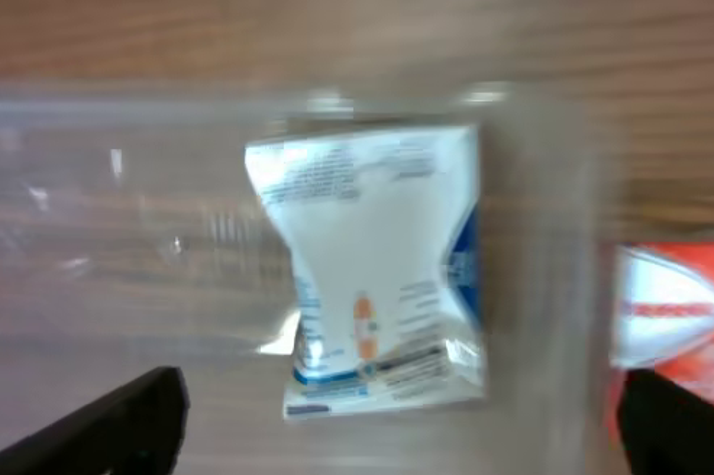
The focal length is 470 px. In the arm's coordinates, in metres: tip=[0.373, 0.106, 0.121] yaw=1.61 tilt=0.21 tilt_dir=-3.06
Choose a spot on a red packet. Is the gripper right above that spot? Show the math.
Red packet: at (713, 296)
Where the gripper would land: (398, 271)
Offset right in the picture ≈ 0.123 m
Offset up in the picture ≈ -0.013 m
Picture right, in the arm's axes = (cos(yaw), sin(yaw)) = (cos(1.61), sin(1.61)) = (-0.039, 0.999)
Picture up, in the arm's axes = (-sin(yaw), cos(yaw)) = (-0.999, -0.039)
Move = offset right × picture right + offset up × picture up = 0.123 × (-0.039, 0.999) + (-0.013) × (-0.999, -0.039) = (0.008, 0.123) m
Goal = tip + move = (0.373, 0.106) + (0.008, 0.123) = (0.381, 0.229) m
Distance to move = √(0.008² + 0.123²) = 0.123 m
Lined up (within 0.02 m)? 0.123 ≥ 0.02, so no
